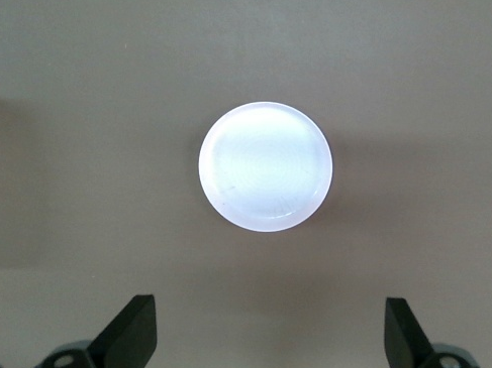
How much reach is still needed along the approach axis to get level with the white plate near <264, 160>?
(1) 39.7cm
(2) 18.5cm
1
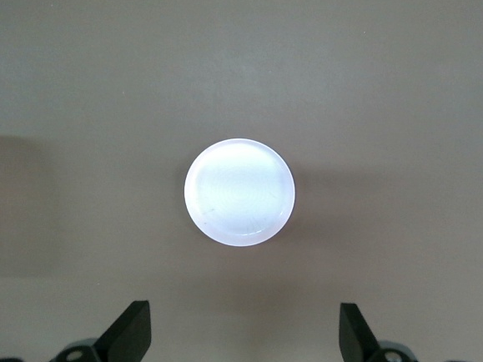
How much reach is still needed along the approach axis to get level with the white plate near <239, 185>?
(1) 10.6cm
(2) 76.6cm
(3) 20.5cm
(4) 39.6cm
4
